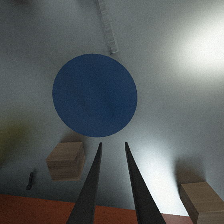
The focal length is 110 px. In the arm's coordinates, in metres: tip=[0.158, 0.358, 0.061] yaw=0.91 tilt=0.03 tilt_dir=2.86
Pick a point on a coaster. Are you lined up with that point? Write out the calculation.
Coaster: pixel (95, 95)
Where the gripper would land: (113, 133)
Gap right in the picture ~ -0.018 m
Gap up in the picture ~ 0.049 m
Picture right, in the arm's axes = (cos(yaw), sin(yaw)) = (cos(0.91), sin(0.91)) = (0.614, 0.790)
Picture up, in the arm's axes = (-sin(yaw), cos(yaw)) = (-0.790, 0.614)
Move = gap right * picture right + gap up * picture up = -0.018 * (0.614, 0.790) + 0.049 * (-0.790, 0.614) = (-0.050, 0.016) m
Target = tip + move = (0.158, 0.358) + (-0.050, 0.016) = (0.108, 0.374) m
Length of the move = sqrt((-0.050)**2 + 0.016**2) = 0.052 m
Lined up (within 0.02 m)? 0.052 >= 0.02, so no
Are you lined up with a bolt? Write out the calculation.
Bolt: pixel (30, 183)
Where the gripper would land: (113, 133)
Gap right in the picture ~ -0.125 m
Gap up in the picture ~ -0.078 m
Picture right, in the arm's axes = (cos(yaw), sin(yaw)) = (cos(0.91), sin(0.91)) = (0.614, 0.790)
Picture up, in the arm's axes = (-sin(yaw), cos(yaw)) = (-0.790, 0.614)
Move = gap right * picture right + gap up * picture up = -0.125 * (0.614, 0.790) + (-0.078) * (-0.790, 0.614) = (-0.015, -0.147) m
Target = tip + move = (0.158, 0.358) + (-0.015, -0.147) = (0.143, 0.211) m
Length of the move = sqrt((-0.015)**2 + (-0.147)**2) = 0.148 m
Lined up (within 0.02 m)? 0.148 >= 0.02, so no
